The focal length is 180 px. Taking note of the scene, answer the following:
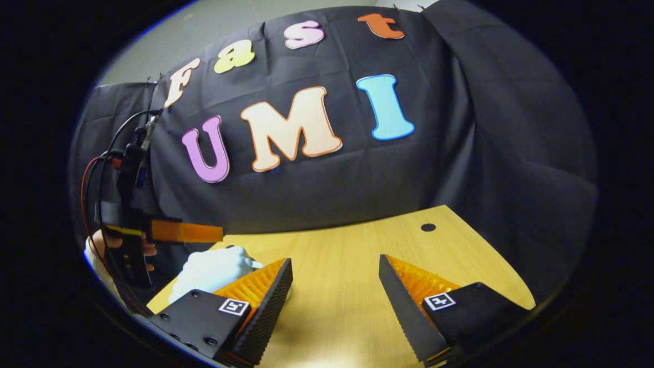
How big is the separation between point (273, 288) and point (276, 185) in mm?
619

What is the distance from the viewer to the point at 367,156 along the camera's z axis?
631 millimetres

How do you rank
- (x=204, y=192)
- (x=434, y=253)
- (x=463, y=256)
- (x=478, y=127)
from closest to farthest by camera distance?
1. (x=463, y=256)
2. (x=434, y=253)
3. (x=478, y=127)
4. (x=204, y=192)

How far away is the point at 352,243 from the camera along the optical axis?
596mm

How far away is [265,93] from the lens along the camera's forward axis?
0.603 metres

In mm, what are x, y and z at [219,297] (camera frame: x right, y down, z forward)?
(-61, 71, 65)

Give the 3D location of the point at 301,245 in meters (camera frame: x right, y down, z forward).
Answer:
(-0.103, 0.271, 0.655)

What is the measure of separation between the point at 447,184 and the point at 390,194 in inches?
10.64

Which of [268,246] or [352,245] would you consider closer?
[352,245]

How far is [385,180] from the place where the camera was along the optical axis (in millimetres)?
651

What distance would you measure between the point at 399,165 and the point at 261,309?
25.98 inches

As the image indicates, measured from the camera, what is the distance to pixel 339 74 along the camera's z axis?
567mm

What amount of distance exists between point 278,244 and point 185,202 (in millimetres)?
606

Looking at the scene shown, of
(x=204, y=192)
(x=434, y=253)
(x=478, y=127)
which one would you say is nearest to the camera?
(x=434, y=253)

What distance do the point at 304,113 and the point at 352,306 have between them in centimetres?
70.5

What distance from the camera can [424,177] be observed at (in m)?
0.635

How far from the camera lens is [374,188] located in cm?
66.4

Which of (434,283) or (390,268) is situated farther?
(390,268)

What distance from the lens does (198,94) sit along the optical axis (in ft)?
1.957

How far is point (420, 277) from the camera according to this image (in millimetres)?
95

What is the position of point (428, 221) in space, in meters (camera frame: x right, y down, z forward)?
(0.386, 0.164, 0.586)

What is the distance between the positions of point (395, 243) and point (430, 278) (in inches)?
19.13

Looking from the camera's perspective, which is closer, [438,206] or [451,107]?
[451,107]
